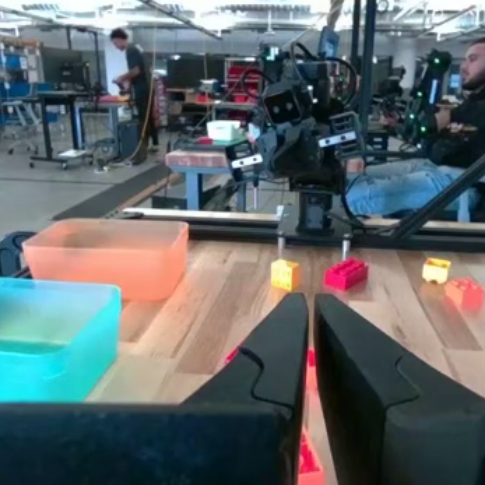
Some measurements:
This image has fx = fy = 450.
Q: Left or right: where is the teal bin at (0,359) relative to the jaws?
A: Left.
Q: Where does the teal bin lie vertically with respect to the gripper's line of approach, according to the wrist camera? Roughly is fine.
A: Down: 140 mm.
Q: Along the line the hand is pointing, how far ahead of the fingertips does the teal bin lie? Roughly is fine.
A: Approximately 180 mm.
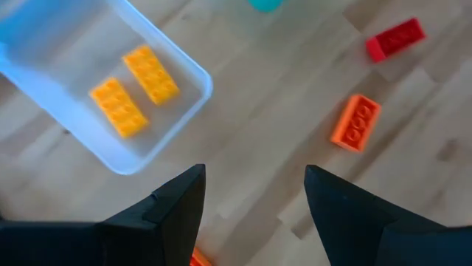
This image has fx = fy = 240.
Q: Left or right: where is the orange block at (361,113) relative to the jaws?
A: Right.
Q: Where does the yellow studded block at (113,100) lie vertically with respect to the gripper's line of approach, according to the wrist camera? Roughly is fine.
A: Up: 1 mm.
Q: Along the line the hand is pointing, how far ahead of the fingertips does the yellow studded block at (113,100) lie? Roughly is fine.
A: Approximately 164 mm.
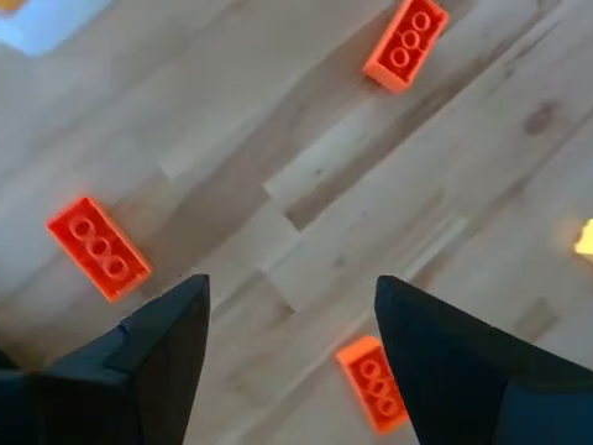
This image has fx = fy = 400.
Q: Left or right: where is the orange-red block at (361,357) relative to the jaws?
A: Right.
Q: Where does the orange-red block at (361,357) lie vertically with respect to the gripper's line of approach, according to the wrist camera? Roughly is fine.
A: Down: 134 mm.
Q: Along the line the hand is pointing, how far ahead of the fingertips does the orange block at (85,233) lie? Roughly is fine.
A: Approximately 138 mm.
